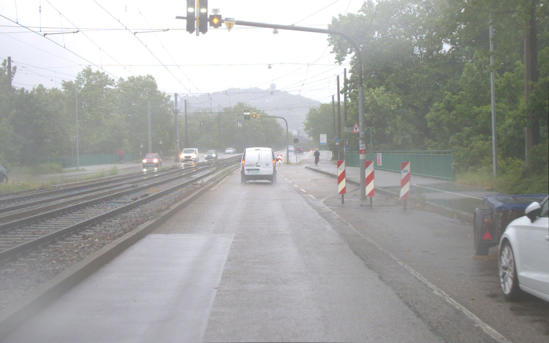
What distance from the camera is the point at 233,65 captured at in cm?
3136

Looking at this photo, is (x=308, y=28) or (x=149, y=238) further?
(x=308, y=28)

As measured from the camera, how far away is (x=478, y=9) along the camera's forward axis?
29708mm

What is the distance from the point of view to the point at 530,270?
9.61m

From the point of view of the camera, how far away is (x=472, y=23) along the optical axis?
30600 mm

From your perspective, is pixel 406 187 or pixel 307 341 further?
pixel 406 187

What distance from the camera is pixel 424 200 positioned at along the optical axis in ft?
94.5

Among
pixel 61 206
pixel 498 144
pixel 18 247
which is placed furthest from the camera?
pixel 498 144

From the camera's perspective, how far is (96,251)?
14361 millimetres

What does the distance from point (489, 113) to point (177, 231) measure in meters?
30.3

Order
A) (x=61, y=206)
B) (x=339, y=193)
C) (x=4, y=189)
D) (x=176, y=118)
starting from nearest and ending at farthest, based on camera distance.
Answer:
(x=61, y=206)
(x=339, y=193)
(x=176, y=118)
(x=4, y=189)

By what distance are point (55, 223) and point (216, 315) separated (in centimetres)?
1274

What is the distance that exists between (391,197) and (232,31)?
7.35 metres

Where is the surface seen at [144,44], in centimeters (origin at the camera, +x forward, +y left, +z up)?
(3108, 406, 388)

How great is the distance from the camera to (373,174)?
2754cm

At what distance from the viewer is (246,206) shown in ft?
86.7

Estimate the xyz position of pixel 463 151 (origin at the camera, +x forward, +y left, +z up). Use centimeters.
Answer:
(4570, -889, 78)

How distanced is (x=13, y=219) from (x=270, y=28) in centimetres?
1204

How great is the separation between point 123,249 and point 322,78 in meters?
14.5

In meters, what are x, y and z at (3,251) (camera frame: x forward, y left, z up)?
(15.20, 4.17, -1.29)

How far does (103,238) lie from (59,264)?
3890 millimetres

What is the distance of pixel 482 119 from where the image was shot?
47479 mm

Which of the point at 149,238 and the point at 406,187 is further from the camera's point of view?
the point at 406,187
